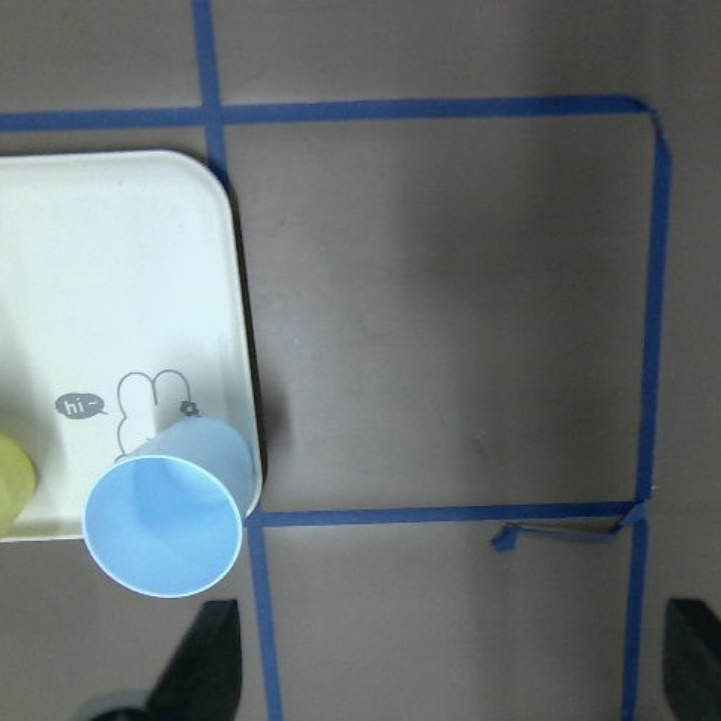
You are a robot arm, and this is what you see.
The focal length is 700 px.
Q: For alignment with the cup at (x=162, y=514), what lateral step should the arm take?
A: Left by 0.150 meters.
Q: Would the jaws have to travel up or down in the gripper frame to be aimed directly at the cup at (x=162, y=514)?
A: Down.
